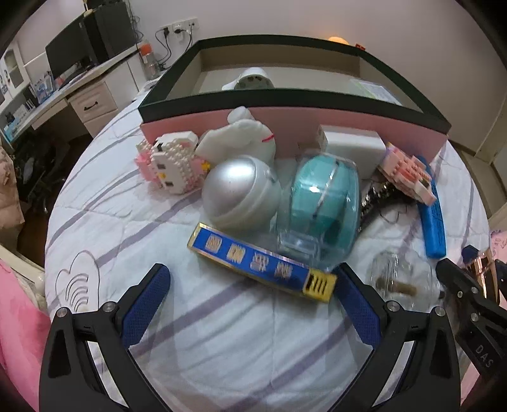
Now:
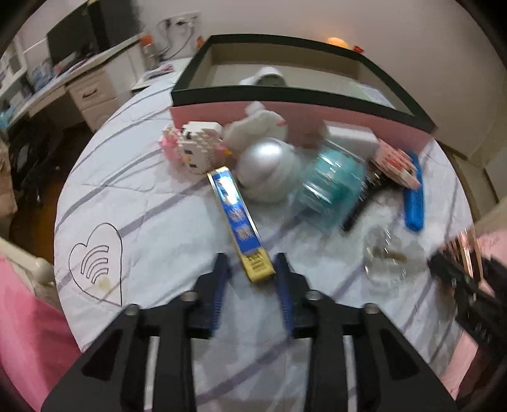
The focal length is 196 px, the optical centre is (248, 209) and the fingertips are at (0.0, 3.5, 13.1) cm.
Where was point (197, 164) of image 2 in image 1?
[173, 182]
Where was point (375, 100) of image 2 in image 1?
[380, 97]
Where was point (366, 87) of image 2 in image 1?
[369, 84]
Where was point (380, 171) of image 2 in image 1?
[388, 182]
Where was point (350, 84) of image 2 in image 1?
[351, 82]
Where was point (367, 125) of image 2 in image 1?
[371, 128]
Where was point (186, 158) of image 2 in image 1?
[160, 175]
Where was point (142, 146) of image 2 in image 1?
[123, 165]
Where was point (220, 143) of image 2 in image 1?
[194, 155]
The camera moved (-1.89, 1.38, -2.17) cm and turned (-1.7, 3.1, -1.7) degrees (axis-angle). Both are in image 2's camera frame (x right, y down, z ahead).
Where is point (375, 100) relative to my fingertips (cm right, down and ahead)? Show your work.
In image 1: (380, 97)
Lens distortion: too large to triangulate
Estimated depth ≈ 17.0 cm
Right of the camera ≈ 15.2 cm
Down from the camera ≈ -12.9 cm
From the fingertips = (right, down, depth) - fingertips = (15.2, -12.9, 17.0) - (0.0, 3.5, 13.1) = (15.2, -16.4, 3.9) cm
Would the fingertips close on that exact spot? no
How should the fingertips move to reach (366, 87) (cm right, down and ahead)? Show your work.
In image 1: (369, 84)
Lens distortion: too large to triangulate
Estimated depth ≈ 18.8 cm
Right of the camera ≈ 15.7 cm
Down from the camera ≈ -16.3 cm
From the fingertips = (right, down, depth) - fingertips = (15.7, -16.3, 18.8) - (0.0, 3.5, 13.1) = (15.7, -19.8, 5.7) cm
Would the fingertips close on that exact spot? no
